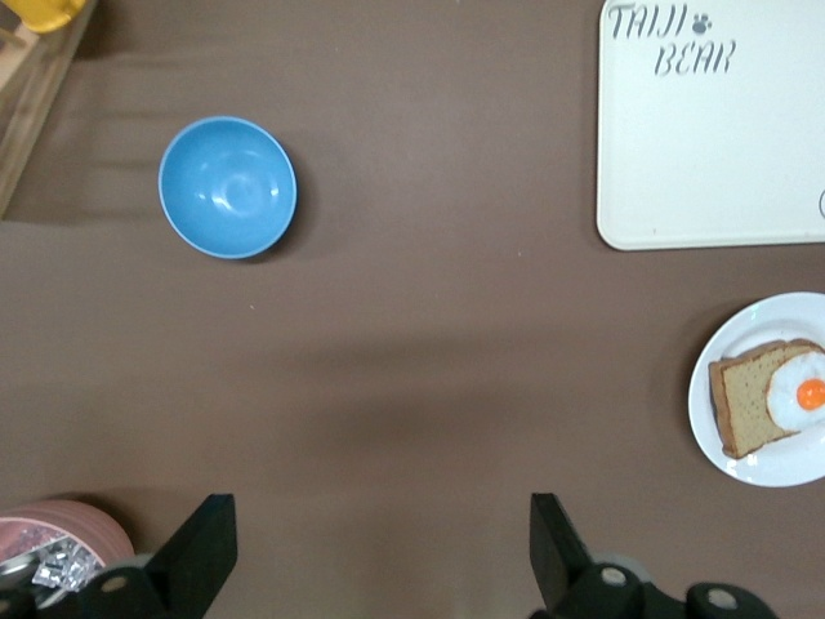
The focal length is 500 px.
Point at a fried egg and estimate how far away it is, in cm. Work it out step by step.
Position in the image: (797, 383)
Edges: (795, 356), (795, 431)
Apparent size = 431 - 356 = 75 px
Physical size ≈ 8.7 cm
Distance = focal length * physical size / apparent size = 500 * 8.7 / 75 = 58.0 cm
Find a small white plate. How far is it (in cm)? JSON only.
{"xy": [792, 461], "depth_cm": 57.7}
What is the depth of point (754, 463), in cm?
57.2
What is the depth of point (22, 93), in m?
0.499
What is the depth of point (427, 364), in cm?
57.0
